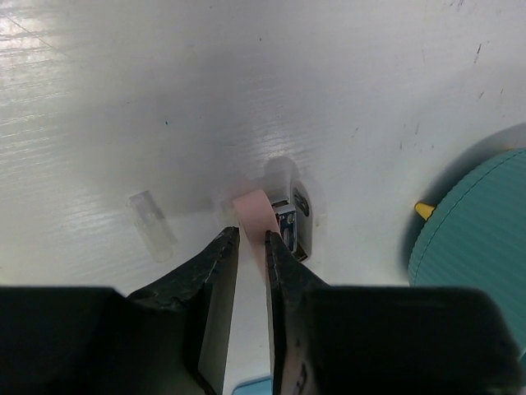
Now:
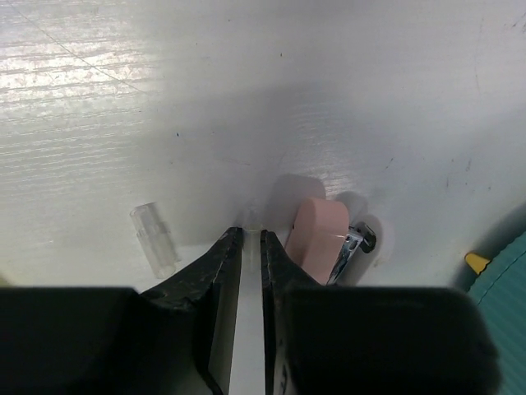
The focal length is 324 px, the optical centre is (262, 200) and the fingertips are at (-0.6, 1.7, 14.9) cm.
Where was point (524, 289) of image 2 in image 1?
[462, 227]
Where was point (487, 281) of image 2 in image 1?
[434, 224]
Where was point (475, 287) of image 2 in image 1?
[424, 230]
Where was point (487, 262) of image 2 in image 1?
[433, 209]
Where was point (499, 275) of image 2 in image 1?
[443, 218]
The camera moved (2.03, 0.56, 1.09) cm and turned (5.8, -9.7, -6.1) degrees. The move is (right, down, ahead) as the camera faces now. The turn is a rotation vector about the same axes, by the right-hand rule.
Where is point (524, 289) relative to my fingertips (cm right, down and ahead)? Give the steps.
Match in image 1: (462, 227)
Lens distortion: small
With the camera's turn undone = (462, 227) rotated by (-5.8, 9.7, 6.1) degrees = (546, 294)
Disparity in x = 546 - 524 = 22 px
Pixels from centre = 546 - 262 = 284 px
Depth = (focal length · move right - pixels from centre · move ahead) / disparity = (324 · 2.03 - 284 · 1.09) / 22 = (657.72 - 309.56) / 22 = 348.16 / 22 = 15.8 cm
Right of the camera ≈ 13.0 cm
Down from the camera ≈ 4.4 cm
Offset = (right, down, depth) - fingertips = (13.0, 4.4, 15.8) - (-0.6, 1.7, 14.9) = (13.6, 2.7, 0.9) cm
Between the fingers? no
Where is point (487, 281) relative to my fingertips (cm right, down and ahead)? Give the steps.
Match in image 1: (434, 224)
Lens distortion: small
With the camera's turn undone = (434, 224) rotated by (-5.8, 9.7, 6.1) degrees = (510, 286)
Disparity in x = 510 - 487 = 23 px
Pixels from centre = 510 - 262 = 248 px
Depth = (focal length · move right - pixels from centre · move ahead) / disparity = (324 · 2.03 - 248 · 1.09) / 23 = (657.72 - 270.32) / 23 = 387.4 / 23 = 16.8 cm
Right of the camera ≈ 11.8 cm
Down from the camera ≈ 4.3 cm
Offset = (right, down, depth) - fingertips = (11.8, 4.3, 16.8) - (-0.6, 1.7, 14.9) = (12.4, 2.6, 1.9) cm
Between the fingers? no
